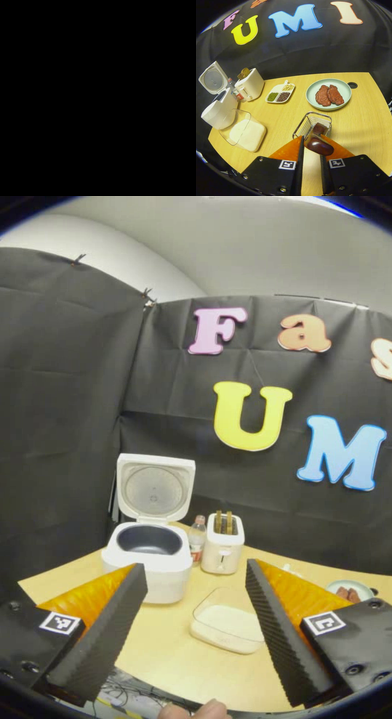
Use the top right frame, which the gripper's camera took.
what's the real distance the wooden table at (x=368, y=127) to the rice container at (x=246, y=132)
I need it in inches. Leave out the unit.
15.6
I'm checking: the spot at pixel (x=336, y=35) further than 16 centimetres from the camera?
yes
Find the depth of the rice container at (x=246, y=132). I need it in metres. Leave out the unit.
0.249
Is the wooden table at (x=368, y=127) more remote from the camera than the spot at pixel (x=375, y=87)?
no
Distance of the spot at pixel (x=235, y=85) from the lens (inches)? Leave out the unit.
18.6
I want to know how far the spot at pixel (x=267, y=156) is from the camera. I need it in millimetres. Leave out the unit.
252
